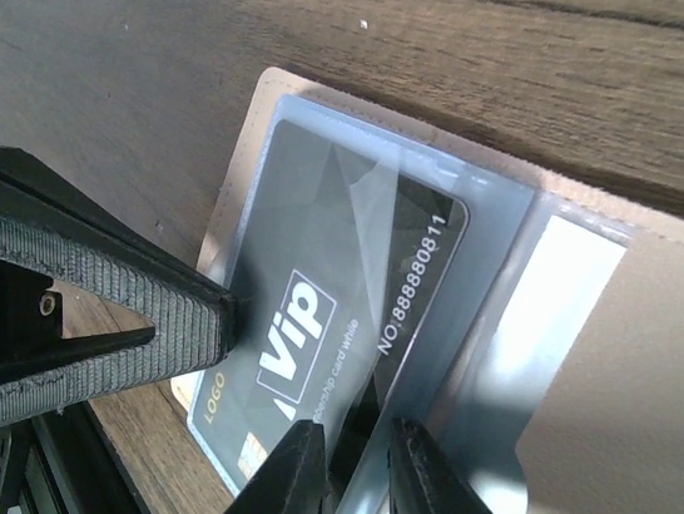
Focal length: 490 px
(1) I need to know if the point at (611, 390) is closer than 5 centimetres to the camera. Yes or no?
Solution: No
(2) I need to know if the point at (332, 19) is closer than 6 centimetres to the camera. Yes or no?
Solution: No
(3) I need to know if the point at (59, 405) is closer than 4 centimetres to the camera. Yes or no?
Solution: No
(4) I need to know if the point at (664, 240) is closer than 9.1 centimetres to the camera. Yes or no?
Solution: Yes
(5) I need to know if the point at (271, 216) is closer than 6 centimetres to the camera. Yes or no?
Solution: No
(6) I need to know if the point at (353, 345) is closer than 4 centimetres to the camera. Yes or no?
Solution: No
